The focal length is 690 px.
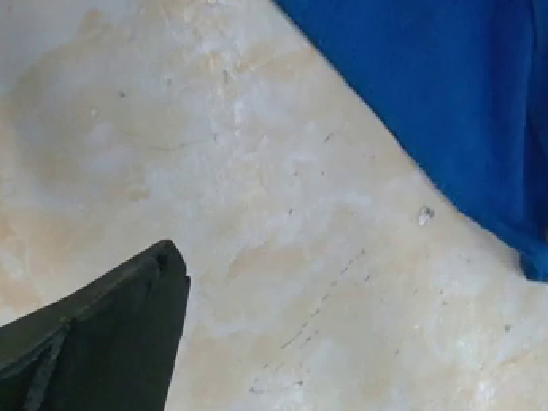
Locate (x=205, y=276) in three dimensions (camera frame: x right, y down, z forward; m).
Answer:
(-0.022, 0.024, 0.240)

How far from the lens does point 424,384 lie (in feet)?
1.021

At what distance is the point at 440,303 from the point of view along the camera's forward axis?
0.301 metres

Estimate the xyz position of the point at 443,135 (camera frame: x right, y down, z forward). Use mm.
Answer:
(68, -28, 266)

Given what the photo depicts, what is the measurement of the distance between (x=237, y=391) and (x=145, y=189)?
3.45 inches

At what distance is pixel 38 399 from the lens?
0.090m

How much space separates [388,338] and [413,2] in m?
0.140

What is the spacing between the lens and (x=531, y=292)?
0.332 meters

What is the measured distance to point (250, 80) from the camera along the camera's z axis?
22.7 centimetres

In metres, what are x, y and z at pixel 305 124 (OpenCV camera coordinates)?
(0.012, -0.029, 0.243)

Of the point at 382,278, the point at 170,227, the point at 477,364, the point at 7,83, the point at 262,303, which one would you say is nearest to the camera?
the point at 7,83

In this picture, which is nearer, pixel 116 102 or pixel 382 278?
pixel 116 102

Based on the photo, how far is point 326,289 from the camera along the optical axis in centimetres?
26.8

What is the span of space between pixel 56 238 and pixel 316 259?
0.309 ft

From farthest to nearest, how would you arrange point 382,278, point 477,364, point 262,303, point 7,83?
point 477,364
point 382,278
point 262,303
point 7,83

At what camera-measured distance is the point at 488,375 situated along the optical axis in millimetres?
333

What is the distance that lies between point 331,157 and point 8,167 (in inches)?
4.22

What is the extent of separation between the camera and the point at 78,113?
0.205 metres

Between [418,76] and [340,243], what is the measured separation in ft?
0.230

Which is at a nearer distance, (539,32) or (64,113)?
(64,113)

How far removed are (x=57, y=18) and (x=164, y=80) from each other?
0.035 metres

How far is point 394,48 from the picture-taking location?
245 mm

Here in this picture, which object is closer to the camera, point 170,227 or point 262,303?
point 170,227
